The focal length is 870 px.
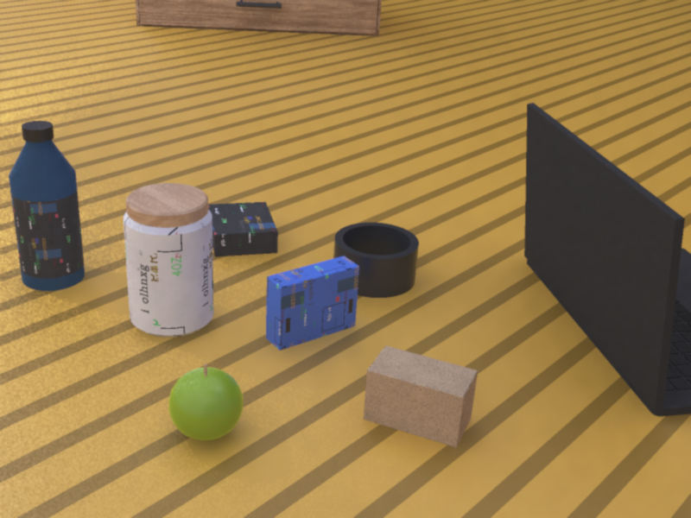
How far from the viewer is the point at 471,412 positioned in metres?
0.76

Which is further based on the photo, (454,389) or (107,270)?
(107,270)

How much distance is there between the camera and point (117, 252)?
101.7cm

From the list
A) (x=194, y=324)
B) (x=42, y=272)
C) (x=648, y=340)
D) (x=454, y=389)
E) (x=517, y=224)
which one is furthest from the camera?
(x=517, y=224)

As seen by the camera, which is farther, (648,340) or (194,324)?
(194,324)

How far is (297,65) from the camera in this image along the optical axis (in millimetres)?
1825

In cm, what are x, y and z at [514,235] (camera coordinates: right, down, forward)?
(21.6, -3.0, 112.0)

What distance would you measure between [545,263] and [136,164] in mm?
617

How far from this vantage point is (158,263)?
81.7cm

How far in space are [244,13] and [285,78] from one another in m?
0.41

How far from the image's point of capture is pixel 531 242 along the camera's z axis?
40.00 inches

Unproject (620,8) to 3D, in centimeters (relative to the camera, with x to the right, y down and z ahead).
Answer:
(82.8, -75.5, 263.1)

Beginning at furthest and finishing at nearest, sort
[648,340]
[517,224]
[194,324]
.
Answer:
1. [517,224]
2. [194,324]
3. [648,340]

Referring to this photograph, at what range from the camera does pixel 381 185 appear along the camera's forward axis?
1.25 meters

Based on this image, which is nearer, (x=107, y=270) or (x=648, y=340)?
(x=648, y=340)

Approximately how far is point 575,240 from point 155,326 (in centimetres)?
42.9

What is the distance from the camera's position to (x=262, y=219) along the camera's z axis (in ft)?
3.45

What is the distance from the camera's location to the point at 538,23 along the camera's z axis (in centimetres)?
235.3

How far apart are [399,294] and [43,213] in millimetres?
383

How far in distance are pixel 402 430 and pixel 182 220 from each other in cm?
27.6

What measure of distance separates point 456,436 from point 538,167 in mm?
358

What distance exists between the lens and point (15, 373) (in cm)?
79.2

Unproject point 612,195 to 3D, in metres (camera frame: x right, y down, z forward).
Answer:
(0.242, -0.057, 0.790)
